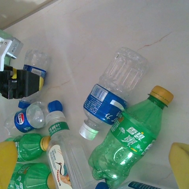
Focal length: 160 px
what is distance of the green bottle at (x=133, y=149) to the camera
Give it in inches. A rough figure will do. Measured from the camera, the green bottle at (x=133, y=149) is 8 in away.
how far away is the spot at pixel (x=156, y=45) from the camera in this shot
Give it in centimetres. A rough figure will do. The range from the camera to the spot at pixel (x=156, y=45) is 28 cm.
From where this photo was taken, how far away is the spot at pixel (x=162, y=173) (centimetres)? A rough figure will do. The z-distance from the camera to the spot at pixel (x=162, y=173) is 22 cm.
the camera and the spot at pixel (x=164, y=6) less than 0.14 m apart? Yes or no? no
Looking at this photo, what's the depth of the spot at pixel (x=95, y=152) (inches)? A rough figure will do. The camera is separated from the spot at pixel (x=95, y=152) by 9 in.
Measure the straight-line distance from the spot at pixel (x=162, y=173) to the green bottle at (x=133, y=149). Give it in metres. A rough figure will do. Between the spot at pixel (x=162, y=173) and the green bottle at (x=133, y=149), the distance is 0.07 m.
